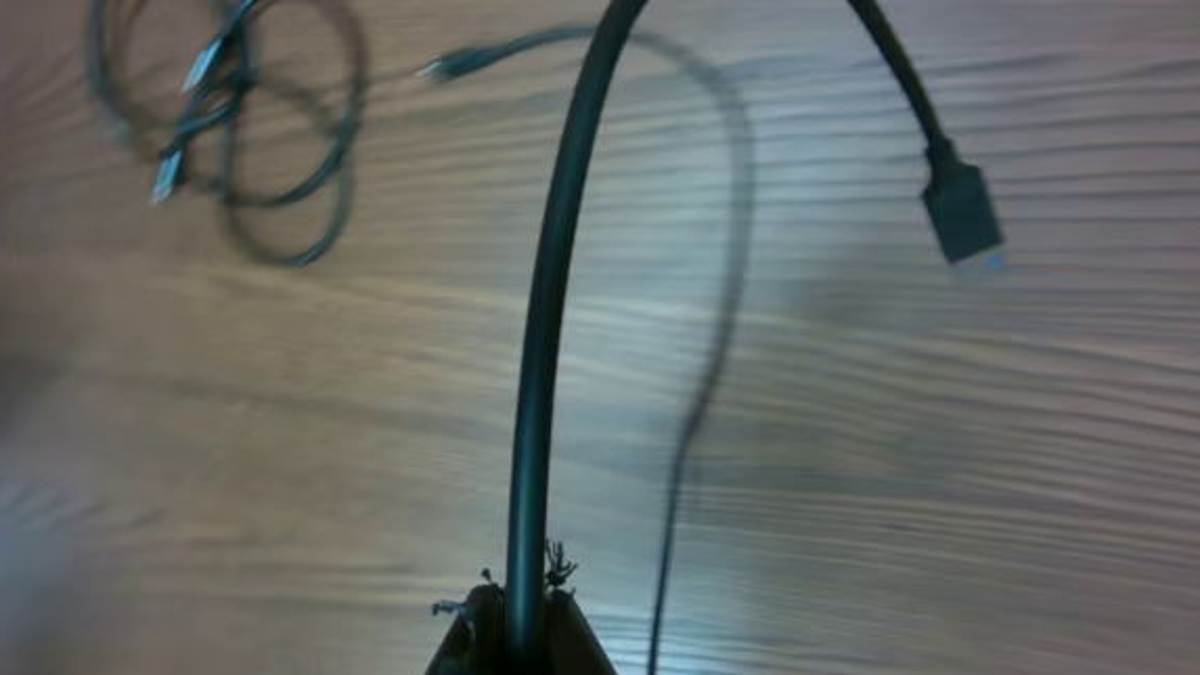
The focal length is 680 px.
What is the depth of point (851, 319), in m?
0.316
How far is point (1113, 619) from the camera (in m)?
0.302
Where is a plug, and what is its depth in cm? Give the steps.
Position in the image: (958, 202)
Edges: (939, 142), (976, 254)
Apparent span = sqrt((976 - 939)**2 + (254 - 142)**2) = 118 px
Real span ~ 5.2 cm
Depth = focal length * real span / apparent span = 680 * 5.2 / 118 = 30.0 cm
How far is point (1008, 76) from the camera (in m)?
0.288
